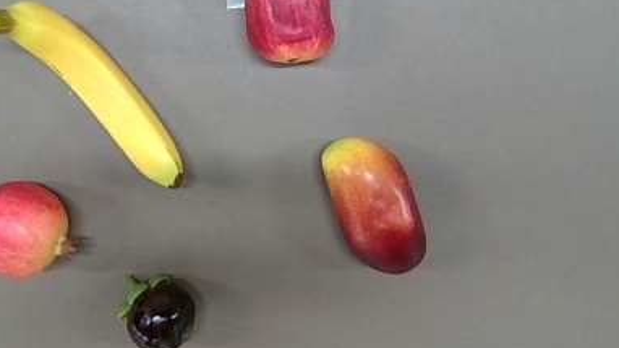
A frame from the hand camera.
Q: If you use the oblong red-and-yellow fruit located at (368, 185) as a reference, is the small dark purple fruit located at (156, 311) on the left or the right in the photo?
A: left
Q: which way does the long yellow banana need to move to get to the small dark purple fruit located at (156, 311)? left or right?
A: right
Q: From this view, does the oblong red-and-yellow fruit located at (368, 185) appear narrower than 3 cm?
A: No.
Q: Which way does the small dark purple fruit located at (156, 311) have to go in the picture to reach the long yellow banana? Up or down?
A: up
Q: Using the oblong red-and-yellow fruit located at (368, 185) as the origin, is the small dark purple fruit located at (156, 311) up or down along the image's vertical axis?
A: down
